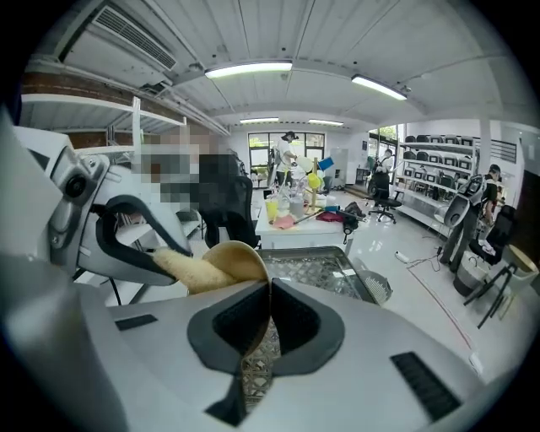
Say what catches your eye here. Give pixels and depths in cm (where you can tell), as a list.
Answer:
- scrubber (190, 272): 9.8 cm
- wire basket (325, 265)

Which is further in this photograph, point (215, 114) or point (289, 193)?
point (215, 114)

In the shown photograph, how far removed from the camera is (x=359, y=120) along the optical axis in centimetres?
285.9

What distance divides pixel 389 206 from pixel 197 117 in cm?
483.3

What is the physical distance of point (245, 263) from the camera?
13.0 centimetres

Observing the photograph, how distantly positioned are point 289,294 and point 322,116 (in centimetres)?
461.5

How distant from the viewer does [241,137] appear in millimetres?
4132

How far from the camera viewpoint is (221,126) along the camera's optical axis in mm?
3570

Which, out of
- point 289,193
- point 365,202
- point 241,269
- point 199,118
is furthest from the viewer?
point 365,202

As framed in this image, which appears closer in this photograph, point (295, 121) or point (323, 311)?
point (323, 311)

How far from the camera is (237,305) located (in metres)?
0.066

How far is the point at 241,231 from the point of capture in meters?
0.980

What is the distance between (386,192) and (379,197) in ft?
0.763

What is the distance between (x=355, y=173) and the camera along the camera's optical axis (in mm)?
4405

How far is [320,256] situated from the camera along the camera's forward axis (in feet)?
1.889

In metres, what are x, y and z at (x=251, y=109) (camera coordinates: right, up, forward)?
(-0.541, 2.935, 2.873)

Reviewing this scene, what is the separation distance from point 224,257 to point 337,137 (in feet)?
18.492

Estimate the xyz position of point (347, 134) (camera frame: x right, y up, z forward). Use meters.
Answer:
(2.966, 3.181, 4.027)
